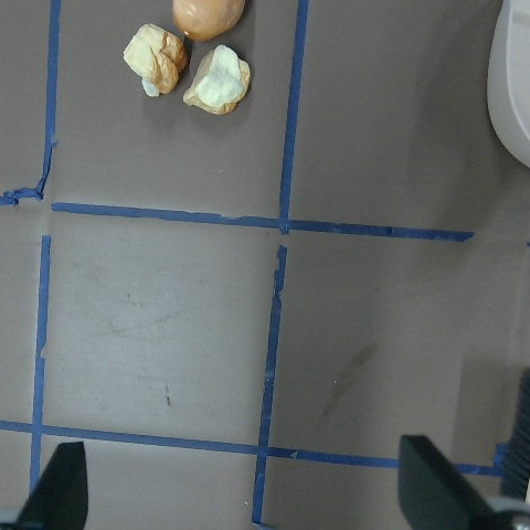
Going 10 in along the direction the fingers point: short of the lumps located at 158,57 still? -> Yes
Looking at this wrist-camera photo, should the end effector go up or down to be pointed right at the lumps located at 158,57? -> Up
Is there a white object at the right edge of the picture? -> Yes, near the top.
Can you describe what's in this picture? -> A grey-brown surface is marked into a grid with strips of tape, with two crumpled pale lumps and a smooth rounded brown object near the top, part of a white object at the upper right, and dark gripper fingers at the bottom.
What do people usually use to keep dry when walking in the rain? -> An umbrella or a raincoat.
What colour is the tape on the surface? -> The tape is blue.
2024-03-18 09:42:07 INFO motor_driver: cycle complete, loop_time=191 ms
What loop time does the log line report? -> 191 ms
